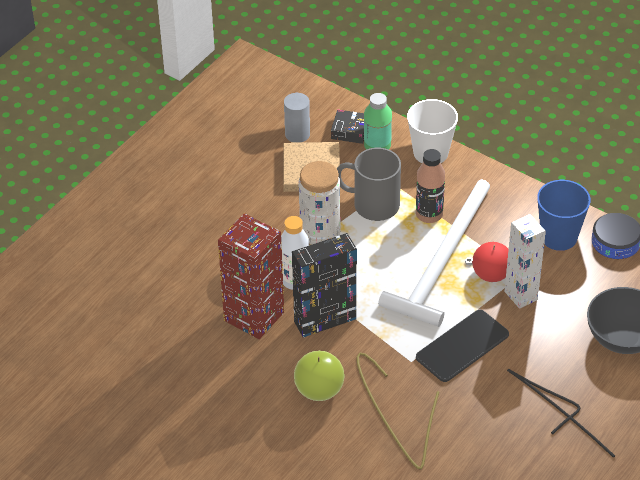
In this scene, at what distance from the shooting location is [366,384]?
301.2 cm

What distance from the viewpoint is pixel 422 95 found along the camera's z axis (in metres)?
4.768

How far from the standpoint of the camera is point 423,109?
3.346 metres

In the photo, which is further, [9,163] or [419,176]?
[9,163]

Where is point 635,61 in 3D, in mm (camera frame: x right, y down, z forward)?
(828, -468, 4846)

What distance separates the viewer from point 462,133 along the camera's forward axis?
467.2 centimetres

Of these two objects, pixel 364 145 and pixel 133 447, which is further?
pixel 364 145

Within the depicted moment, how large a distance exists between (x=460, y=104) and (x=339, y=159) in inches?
57.31

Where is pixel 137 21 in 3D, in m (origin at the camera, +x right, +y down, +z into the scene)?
(-0.492, -0.589, 4.978)

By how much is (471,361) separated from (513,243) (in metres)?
0.206

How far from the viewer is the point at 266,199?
3302mm

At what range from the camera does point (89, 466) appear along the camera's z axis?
291.3cm

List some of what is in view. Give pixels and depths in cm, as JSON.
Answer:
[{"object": "bowl", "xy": [616, 319], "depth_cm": 309.6}]

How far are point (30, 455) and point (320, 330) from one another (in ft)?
1.717

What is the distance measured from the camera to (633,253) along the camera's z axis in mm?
3192

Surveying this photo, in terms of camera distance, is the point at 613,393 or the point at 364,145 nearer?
the point at 613,393

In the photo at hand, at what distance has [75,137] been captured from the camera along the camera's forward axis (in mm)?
4679

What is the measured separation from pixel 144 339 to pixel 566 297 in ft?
2.354
